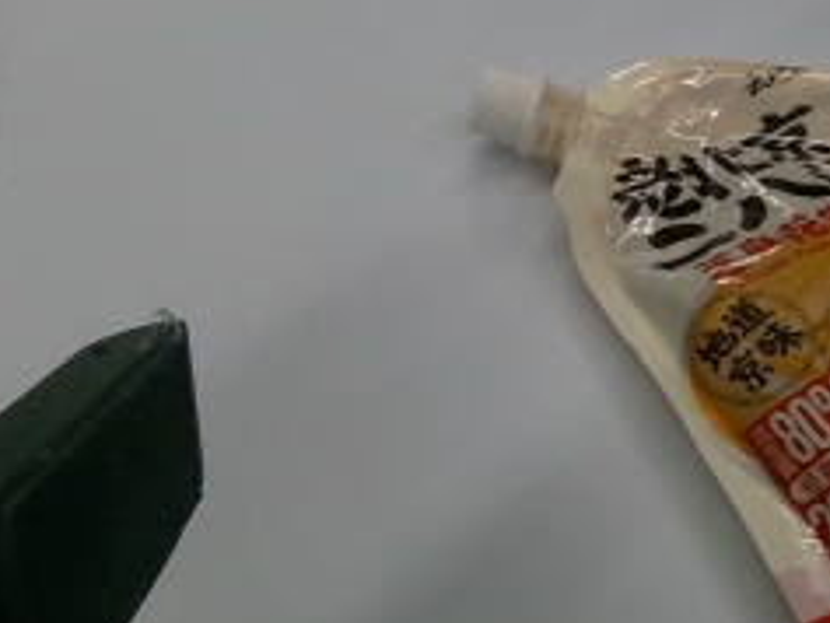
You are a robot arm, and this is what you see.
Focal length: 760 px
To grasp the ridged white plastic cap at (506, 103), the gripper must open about 1.6 centimetres.
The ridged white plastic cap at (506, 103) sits 18.9 centimetres from the camera.
